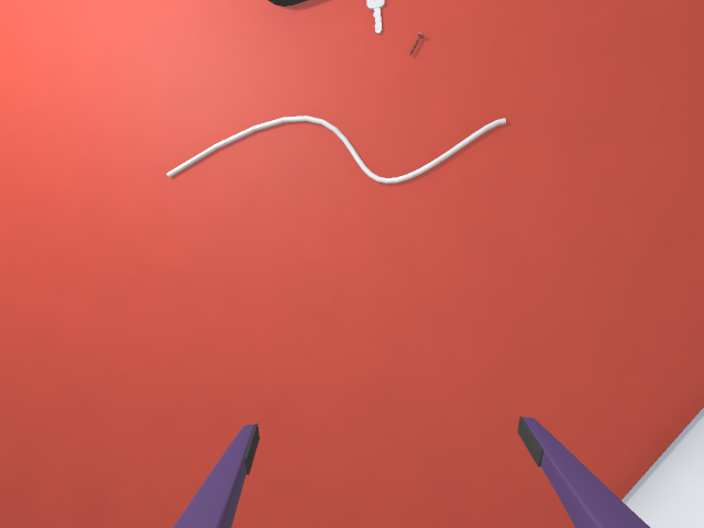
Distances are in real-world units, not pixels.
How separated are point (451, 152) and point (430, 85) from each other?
75mm

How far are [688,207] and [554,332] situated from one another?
17.4 centimetres

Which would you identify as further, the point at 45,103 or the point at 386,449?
the point at 45,103

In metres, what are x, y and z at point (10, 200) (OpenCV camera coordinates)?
(-0.444, -0.082, 0.468)

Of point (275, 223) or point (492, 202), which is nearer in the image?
point (492, 202)

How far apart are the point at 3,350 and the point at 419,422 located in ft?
1.81

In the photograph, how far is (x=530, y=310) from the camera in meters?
0.38

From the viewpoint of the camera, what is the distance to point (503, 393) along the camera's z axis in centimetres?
38.7

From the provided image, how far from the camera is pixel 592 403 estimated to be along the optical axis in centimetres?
37.4

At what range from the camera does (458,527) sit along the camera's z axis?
15.87 inches

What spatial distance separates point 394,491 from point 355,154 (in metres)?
0.38

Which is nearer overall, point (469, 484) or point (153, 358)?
point (469, 484)

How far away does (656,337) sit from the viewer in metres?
0.36

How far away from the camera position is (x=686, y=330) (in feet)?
1.17

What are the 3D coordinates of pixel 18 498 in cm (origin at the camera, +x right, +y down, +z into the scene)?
(-45.7, 32.2, 49.3)

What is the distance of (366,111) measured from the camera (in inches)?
15.45

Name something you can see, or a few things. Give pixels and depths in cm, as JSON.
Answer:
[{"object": "key", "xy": [376, 15], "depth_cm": 38.3}, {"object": "bolt", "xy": [420, 36], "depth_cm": 37.5}]

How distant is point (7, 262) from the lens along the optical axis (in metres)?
0.47
